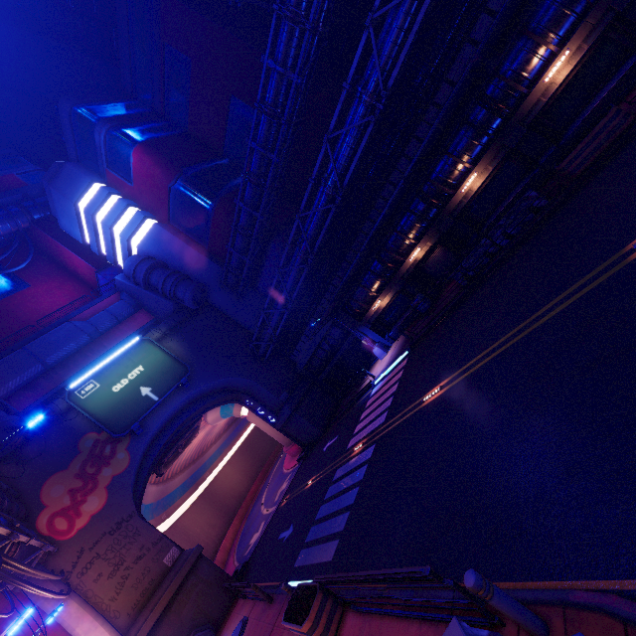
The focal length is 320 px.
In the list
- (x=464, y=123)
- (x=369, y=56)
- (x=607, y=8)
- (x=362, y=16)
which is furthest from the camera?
(x=369, y=56)

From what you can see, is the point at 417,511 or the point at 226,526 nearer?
the point at 417,511

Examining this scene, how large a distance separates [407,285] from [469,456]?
15679 millimetres

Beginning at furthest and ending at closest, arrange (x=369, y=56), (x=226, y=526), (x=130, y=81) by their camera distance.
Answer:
1. (x=226, y=526)
2. (x=130, y=81)
3. (x=369, y=56)

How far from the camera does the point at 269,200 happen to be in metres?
26.3

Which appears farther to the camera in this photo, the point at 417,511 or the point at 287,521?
the point at 287,521

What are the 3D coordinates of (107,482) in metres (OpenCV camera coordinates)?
(-14.65, 11.47, 22.17)

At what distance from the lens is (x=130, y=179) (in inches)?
1353

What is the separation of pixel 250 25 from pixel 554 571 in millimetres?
45686

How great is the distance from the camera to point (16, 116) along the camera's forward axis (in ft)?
181

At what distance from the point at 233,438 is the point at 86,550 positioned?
45.1 m

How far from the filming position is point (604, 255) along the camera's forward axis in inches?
310

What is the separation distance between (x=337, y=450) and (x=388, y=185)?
16889 mm

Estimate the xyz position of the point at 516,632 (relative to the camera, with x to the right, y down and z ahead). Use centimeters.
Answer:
(265, 421, 425)

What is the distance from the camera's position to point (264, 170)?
2447cm

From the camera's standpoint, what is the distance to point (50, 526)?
1986 cm

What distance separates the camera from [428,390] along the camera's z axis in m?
13.0

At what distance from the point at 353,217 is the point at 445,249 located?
20.2ft

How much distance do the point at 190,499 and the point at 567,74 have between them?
5716 centimetres

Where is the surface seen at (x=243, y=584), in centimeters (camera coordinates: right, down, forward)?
(-339, 1223, 1457)

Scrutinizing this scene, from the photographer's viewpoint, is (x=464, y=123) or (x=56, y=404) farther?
(x=56, y=404)

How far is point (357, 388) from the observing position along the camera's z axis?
2772 centimetres

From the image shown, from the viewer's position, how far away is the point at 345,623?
7.89m
